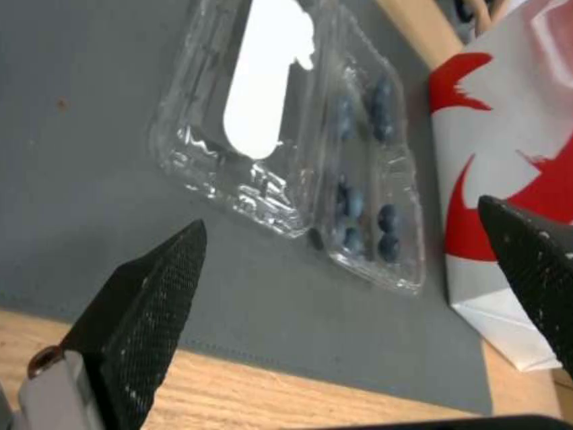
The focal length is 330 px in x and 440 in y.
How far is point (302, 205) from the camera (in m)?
0.211
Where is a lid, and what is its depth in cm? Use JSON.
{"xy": [260, 93], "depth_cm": 21.1}
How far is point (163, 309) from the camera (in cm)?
9.0
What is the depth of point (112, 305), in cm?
7.8
